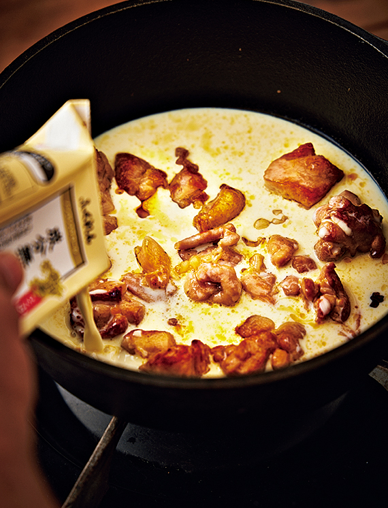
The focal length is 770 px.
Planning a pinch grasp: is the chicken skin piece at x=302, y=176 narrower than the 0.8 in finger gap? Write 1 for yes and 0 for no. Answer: 0
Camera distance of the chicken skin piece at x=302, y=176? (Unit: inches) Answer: 18.4 in.
